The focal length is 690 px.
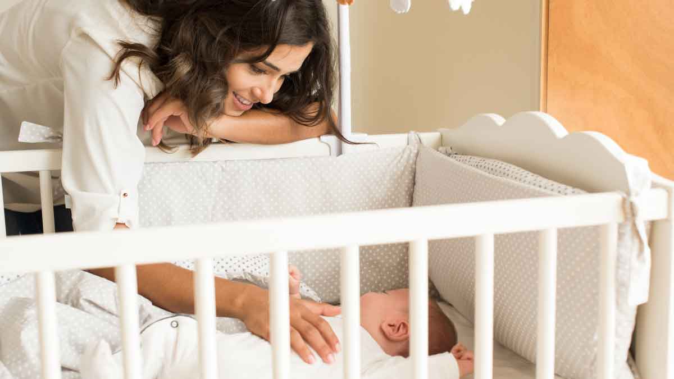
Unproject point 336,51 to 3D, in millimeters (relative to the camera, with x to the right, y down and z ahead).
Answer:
(-1, -278, 1402)

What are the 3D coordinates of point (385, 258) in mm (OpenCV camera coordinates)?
(101, 144, 1460)

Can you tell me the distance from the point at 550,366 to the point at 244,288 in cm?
46

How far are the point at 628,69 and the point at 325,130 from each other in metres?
0.85

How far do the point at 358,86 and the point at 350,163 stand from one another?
182 centimetres

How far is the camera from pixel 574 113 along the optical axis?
1946 mm

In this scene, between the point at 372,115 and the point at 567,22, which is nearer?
the point at 567,22

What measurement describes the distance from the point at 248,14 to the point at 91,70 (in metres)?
0.27

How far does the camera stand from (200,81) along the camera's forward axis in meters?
1.19

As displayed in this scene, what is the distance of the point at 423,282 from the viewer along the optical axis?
768 millimetres

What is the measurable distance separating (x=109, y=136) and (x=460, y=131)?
2.33ft

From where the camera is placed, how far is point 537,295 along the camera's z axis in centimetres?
93

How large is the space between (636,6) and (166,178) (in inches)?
48.2

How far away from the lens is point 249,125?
1.37 m

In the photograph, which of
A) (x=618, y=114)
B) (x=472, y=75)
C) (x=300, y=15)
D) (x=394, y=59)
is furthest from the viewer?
(x=394, y=59)

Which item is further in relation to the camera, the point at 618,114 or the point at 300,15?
the point at 618,114

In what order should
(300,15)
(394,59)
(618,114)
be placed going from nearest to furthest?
(300,15) < (618,114) < (394,59)

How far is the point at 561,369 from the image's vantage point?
0.97 metres

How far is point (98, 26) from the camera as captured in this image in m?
1.14

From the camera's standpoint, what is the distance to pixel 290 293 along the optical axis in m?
1.25

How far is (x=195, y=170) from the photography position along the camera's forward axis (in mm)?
1404

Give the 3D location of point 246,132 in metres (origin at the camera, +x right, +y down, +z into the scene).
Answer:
(-0.18, -0.11, 1.38)

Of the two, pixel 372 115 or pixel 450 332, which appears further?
pixel 372 115
